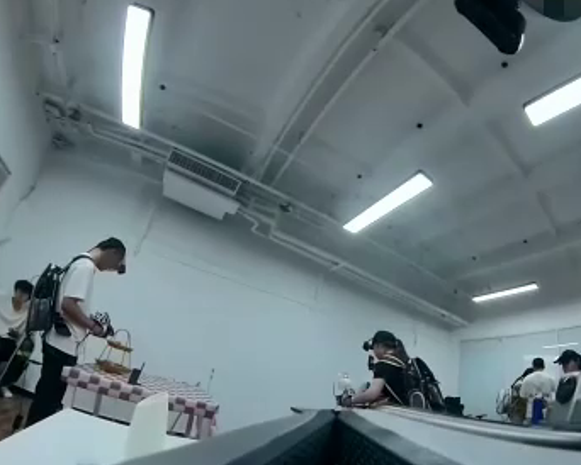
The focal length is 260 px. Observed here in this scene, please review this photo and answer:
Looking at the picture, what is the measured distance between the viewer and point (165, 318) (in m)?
3.103

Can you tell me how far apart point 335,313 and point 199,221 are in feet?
8.416

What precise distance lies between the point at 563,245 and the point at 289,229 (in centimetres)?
479.7

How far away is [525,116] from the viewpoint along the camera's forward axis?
6.733ft

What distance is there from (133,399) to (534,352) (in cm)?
616.5

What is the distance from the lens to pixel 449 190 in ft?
10.729

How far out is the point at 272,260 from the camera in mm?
4004

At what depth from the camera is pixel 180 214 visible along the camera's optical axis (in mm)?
3702

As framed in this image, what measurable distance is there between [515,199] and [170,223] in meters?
4.970

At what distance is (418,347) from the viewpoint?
4511mm

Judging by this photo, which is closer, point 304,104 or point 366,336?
point 304,104

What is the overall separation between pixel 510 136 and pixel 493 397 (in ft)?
16.040

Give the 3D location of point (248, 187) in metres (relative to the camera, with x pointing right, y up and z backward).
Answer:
(-0.585, 0.636, -3.709)

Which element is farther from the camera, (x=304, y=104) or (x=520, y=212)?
(x=520, y=212)

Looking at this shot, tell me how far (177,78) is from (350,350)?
445.9 centimetres

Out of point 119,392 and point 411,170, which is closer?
point 119,392

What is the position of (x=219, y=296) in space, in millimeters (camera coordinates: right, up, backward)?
(-993, -854, -3484)

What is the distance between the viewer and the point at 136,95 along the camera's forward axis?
214.0cm

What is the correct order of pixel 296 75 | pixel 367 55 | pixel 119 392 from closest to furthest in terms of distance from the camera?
pixel 119 392 → pixel 367 55 → pixel 296 75

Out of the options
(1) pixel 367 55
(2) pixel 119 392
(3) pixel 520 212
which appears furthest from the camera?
(3) pixel 520 212

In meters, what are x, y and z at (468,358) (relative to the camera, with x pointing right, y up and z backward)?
(3.988, -2.748, -4.429)

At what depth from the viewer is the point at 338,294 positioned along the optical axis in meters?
4.225

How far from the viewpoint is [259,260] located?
3.909 m
